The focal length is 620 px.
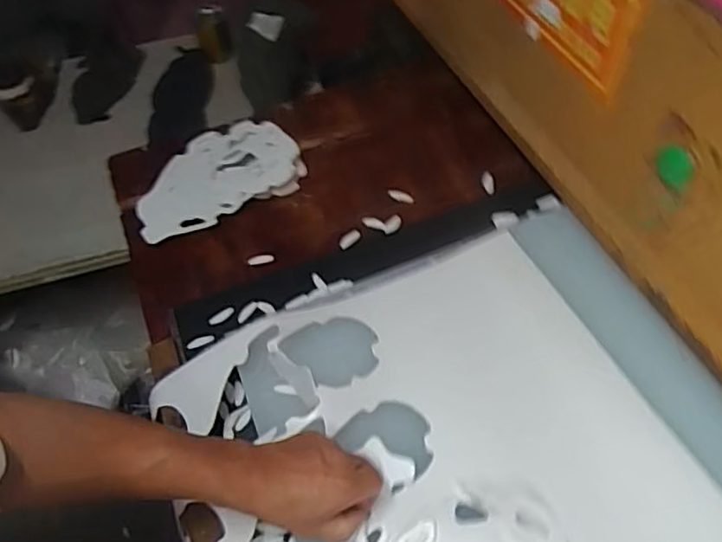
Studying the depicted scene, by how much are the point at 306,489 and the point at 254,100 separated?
88.3 cm

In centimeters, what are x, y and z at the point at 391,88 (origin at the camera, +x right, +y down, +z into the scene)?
(5.1, -30.3, 102.8)

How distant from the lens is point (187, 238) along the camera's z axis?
82.6cm

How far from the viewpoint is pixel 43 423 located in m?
0.463

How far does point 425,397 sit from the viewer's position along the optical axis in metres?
0.659

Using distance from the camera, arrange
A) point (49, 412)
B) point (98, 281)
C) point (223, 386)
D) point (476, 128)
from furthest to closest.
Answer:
point (98, 281) → point (476, 128) → point (223, 386) → point (49, 412)

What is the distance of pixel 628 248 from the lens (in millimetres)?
677

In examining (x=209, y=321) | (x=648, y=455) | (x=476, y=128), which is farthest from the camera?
(x=476, y=128)

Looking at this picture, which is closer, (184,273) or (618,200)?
(618,200)

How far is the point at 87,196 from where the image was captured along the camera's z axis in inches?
44.13

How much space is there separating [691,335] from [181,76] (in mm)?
1060

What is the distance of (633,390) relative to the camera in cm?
65.0

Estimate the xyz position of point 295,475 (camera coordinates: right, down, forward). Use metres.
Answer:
(-0.056, 0.176, 0.532)

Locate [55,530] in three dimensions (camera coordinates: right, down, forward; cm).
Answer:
(-70.7, 60.1, 143.3)

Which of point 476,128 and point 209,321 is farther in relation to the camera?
point 476,128

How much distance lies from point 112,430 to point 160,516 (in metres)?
1.137

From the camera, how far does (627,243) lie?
2.223 ft

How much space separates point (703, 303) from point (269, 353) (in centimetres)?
44.7

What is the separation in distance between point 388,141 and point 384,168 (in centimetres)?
6.2

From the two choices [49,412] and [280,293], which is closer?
[49,412]

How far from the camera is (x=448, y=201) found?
885mm

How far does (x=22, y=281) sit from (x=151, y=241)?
355mm

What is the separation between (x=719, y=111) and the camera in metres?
0.531
